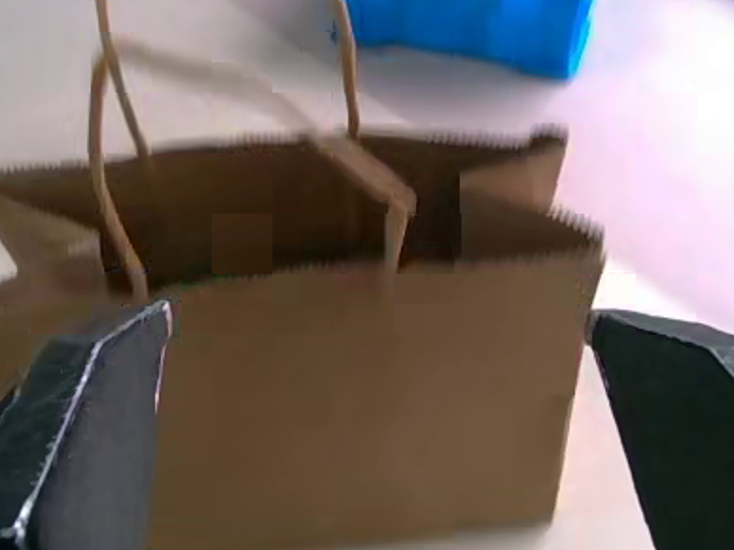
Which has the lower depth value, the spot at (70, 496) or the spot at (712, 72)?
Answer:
the spot at (70, 496)
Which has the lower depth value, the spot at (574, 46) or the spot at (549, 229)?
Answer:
the spot at (549, 229)
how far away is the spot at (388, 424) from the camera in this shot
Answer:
23.5 centimetres
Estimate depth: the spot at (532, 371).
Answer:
22.7 centimetres
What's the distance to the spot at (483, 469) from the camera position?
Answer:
25.7 centimetres
